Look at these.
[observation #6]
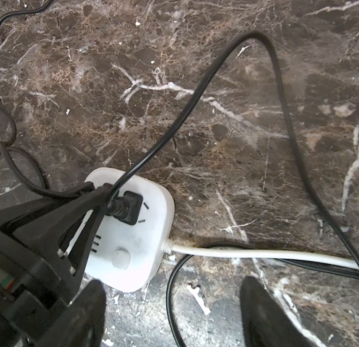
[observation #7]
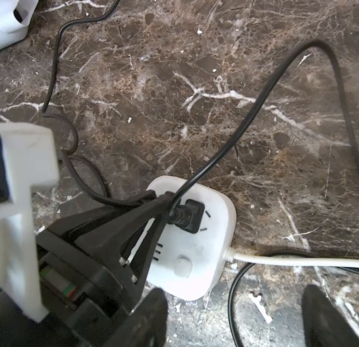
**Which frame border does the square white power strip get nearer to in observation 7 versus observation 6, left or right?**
right

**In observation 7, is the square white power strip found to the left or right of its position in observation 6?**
right

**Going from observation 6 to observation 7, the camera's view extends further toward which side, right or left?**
left

